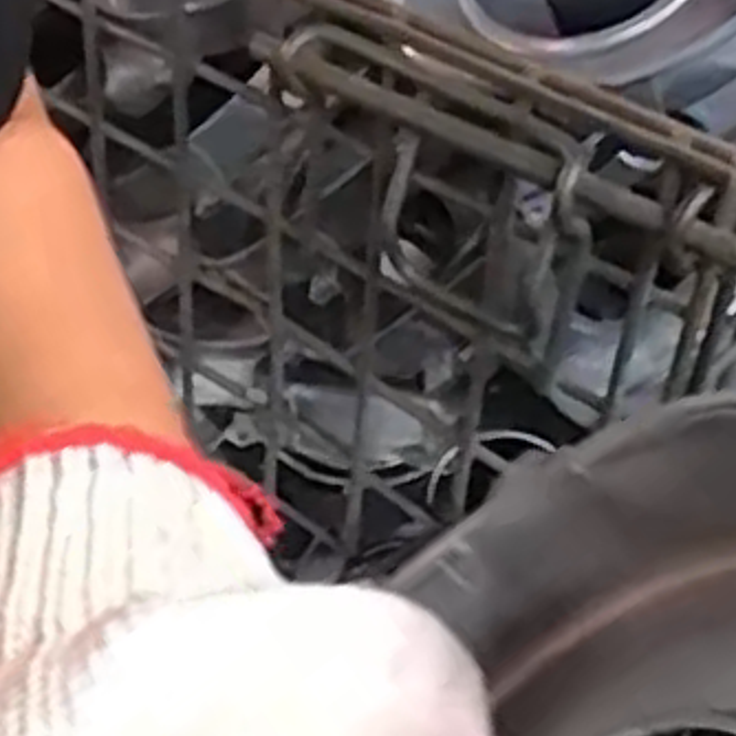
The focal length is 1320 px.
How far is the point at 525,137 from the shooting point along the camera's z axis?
39.5 cm

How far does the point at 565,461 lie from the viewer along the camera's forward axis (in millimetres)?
210

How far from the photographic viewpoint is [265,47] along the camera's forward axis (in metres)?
0.443

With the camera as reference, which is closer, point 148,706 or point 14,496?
point 148,706

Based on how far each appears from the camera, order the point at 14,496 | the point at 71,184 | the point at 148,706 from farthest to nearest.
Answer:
1. the point at 71,184
2. the point at 14,496
3. the point at 148,706

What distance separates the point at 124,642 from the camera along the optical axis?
0.158 metres

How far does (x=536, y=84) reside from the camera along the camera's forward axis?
0.388 meters

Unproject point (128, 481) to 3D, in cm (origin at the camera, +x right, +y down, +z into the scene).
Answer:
(-3.7, 1.8, 20.2)

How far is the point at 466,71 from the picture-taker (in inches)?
16.01

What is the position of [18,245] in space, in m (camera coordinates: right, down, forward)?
(-0.075, -0.026, 0.280)

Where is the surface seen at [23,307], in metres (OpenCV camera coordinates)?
(-0.071, -0.012, 0.268)

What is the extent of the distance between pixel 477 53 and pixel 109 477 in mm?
243

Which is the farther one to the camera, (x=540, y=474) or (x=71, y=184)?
(x=71, y=184)

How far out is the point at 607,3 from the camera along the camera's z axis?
56.9 centimetres

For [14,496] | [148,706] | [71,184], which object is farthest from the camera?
[71,184]

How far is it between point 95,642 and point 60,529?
3.5cm

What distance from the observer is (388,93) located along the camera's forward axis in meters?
0.428

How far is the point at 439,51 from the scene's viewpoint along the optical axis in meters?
0.411

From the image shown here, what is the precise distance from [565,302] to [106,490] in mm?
257

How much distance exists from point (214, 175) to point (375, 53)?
13.5 cm

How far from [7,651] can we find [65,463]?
37 millimetres
